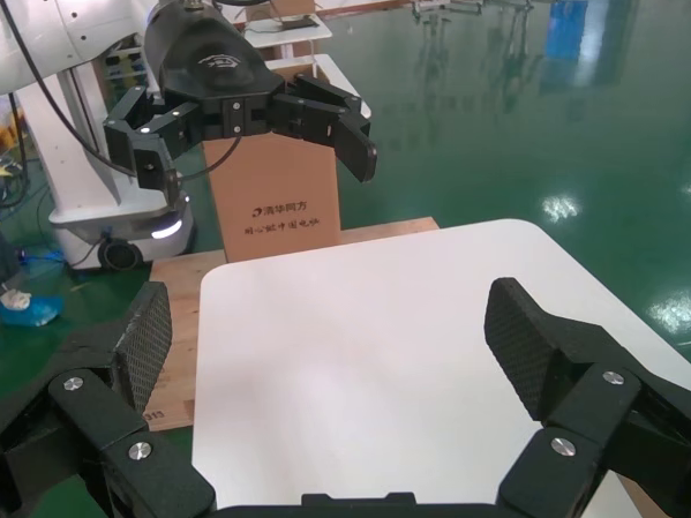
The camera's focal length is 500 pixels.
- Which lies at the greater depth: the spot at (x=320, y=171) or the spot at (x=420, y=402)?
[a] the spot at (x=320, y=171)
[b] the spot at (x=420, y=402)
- [a]
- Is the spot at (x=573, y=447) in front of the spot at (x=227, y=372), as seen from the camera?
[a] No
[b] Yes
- [b]
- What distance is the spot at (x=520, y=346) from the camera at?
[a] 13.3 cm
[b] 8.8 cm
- [a]
